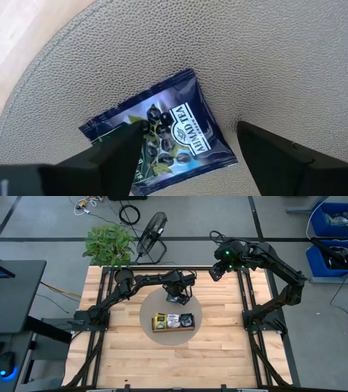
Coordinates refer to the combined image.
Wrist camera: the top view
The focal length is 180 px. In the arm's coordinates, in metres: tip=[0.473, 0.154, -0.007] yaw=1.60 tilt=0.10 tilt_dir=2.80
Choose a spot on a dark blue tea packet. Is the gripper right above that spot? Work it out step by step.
Dark blue tea packet: at (163, 136)
Where the gripper would land: (191, 130)
Gap right in the picture ≈ -0.017 m
Gap up in the picture ≈ -0.001 m
Picture right, in the arm's axes = (cos(yaw), sin(yaw)) = (cos(1.60), sin(1.60)) = (-0.029, 1.000)
Picture up, in the arm's axes = (-sin(yaw), cos(yaw)) = (-1.000, -0.029)
Move = gap right × picture right + gap up × picture up = -0.017 × (-0.029, 1.000) + (-0.001) × (-1.000, -0.029) = (0.001, -0.017) m
Goal = tip + move = (0.473, 0.154) + (0.001, -0.017) = (0.474, 0.137) m
Distance to move = √(0.001² + (-0.017)²) = 0.017 m
Lined up (within 0.02 m)? 0.017 < 0.02, so yes
